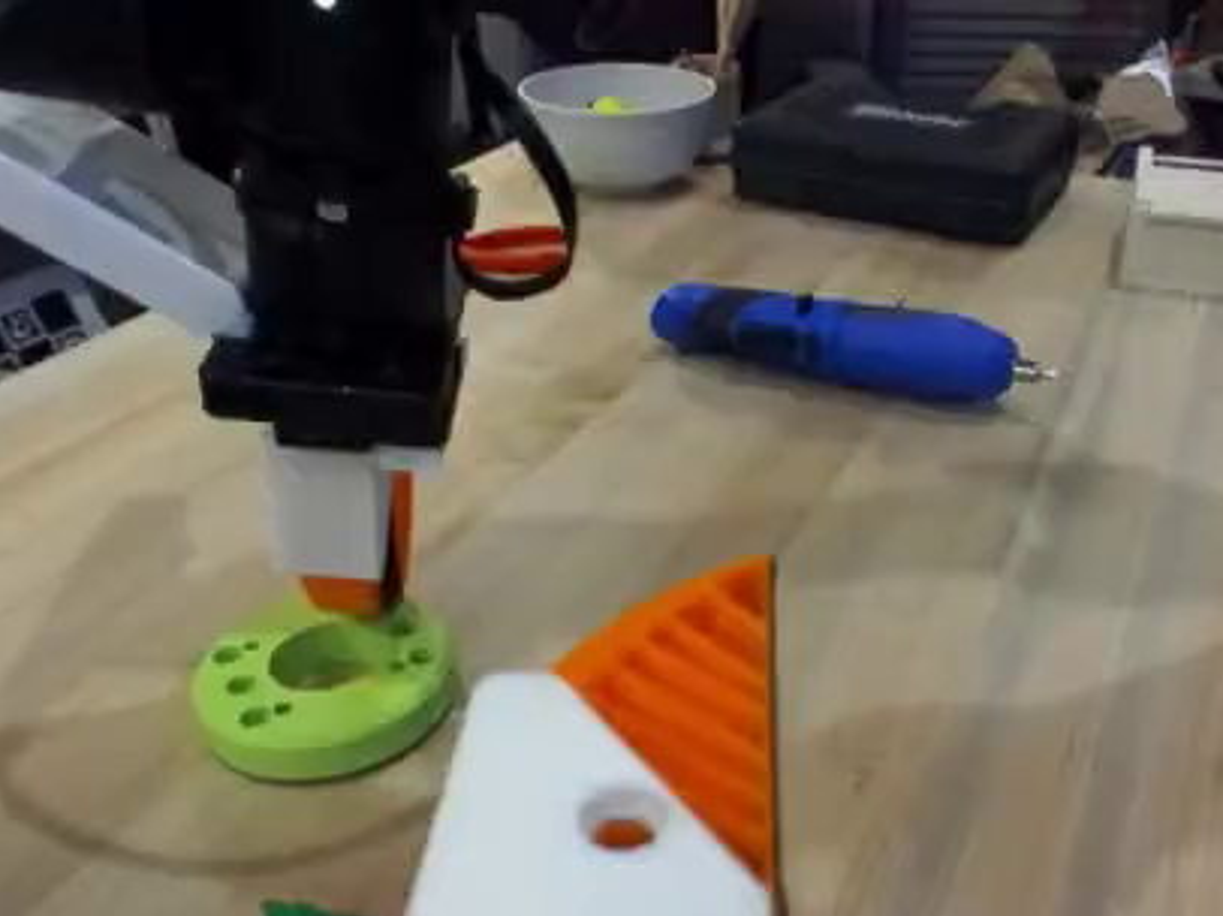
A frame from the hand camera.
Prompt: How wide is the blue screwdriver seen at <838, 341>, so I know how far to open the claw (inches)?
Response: approximately 1.8 in

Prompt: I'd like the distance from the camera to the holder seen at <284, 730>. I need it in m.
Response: approximately 0.366 m

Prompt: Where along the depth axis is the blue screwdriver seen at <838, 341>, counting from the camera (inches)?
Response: approximately 23.0 in

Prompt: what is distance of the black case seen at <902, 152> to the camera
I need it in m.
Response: approximately 0.775 m

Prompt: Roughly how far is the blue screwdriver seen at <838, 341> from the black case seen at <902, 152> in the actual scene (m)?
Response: approximately 0.262 m

